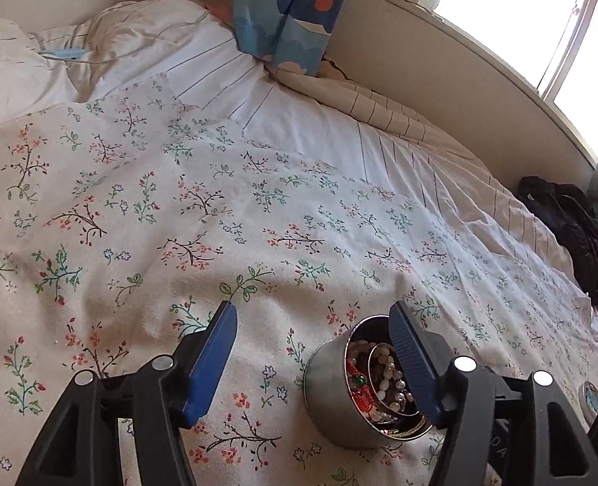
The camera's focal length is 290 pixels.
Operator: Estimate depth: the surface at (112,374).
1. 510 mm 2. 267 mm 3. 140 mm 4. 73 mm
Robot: 3. 140 mm
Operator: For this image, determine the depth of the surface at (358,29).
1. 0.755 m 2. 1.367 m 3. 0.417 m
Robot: 1. 0.755 m
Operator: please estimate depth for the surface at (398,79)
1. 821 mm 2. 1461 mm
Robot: 1. 821 mm
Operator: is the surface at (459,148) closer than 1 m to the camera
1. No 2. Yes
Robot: 2. Yes
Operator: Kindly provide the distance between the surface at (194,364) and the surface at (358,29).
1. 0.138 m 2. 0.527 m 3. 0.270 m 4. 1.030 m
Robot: 4. 1.030 m
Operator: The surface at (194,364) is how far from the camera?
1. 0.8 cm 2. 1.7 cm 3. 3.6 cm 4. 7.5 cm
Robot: 4. 7.5 cm
